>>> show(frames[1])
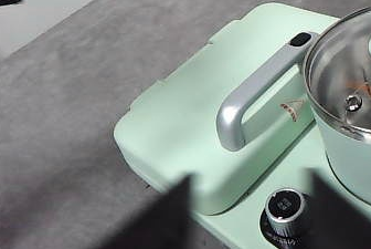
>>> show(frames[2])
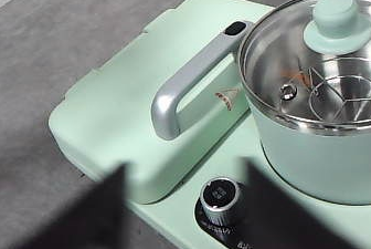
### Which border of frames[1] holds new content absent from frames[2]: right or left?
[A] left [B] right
A

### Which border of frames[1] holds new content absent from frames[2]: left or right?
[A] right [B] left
B

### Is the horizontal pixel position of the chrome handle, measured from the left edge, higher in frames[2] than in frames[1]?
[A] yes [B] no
B

